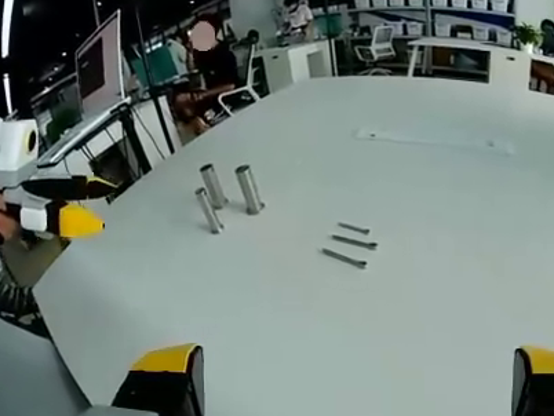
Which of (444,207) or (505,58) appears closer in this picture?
(444,207)

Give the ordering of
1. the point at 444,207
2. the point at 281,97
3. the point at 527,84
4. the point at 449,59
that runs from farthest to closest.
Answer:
the point at 449,59 → the point at 527,84 → the point at 281,97 → the point at 444,207

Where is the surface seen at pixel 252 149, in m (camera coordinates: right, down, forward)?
(-0.051, -0.118, 0.584)

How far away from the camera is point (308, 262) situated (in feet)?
0.97

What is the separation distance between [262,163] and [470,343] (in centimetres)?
43.2

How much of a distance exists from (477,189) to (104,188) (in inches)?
18.24

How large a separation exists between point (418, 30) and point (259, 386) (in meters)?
5.39

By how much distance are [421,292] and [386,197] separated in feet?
0.50

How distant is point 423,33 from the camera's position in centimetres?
385.3

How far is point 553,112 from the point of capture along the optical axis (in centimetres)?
48.4

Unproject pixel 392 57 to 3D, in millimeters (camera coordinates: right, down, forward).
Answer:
(1724, -2490, 4002)

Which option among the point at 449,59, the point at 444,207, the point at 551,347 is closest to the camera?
the point at 551,347

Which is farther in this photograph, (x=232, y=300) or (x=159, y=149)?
(x=159, y=149)

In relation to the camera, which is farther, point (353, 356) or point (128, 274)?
point (128, 274)

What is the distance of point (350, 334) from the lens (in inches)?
8.48

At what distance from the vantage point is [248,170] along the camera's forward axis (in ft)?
1.19

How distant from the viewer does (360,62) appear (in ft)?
13.71

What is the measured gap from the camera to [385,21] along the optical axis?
4.12 m

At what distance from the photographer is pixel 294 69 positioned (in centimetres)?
325.8

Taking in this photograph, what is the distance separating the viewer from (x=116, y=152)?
2334mm

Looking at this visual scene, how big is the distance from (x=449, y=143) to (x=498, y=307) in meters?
0.34

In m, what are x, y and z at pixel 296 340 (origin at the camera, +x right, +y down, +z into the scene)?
(0.013, 0.110, 0.225)

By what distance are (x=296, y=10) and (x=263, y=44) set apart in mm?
1453
